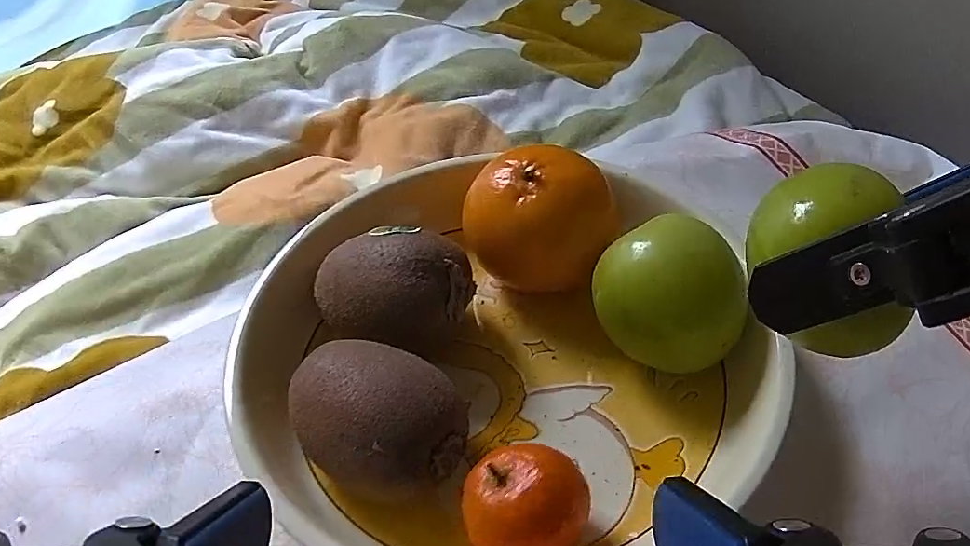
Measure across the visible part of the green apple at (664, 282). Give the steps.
Real span ≈ 5.3 cm
Edges: (633, 230), (713, 363)
Span in pixels = √((713 − 633)² + (363 − 230)²) = 155 px
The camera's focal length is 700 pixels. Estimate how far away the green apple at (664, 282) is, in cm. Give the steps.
Depth = focal length × real span / span in pixels = 700 × 5.3 / 155 = 23.9 cm
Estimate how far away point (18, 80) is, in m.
0.771
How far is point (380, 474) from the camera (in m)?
0.202
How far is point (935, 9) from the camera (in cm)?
58.9
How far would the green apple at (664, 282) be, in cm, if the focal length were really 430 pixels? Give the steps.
Depth = focal length × real span / span in pixels = 430 × 5.3 / 155 = 14.7 cm
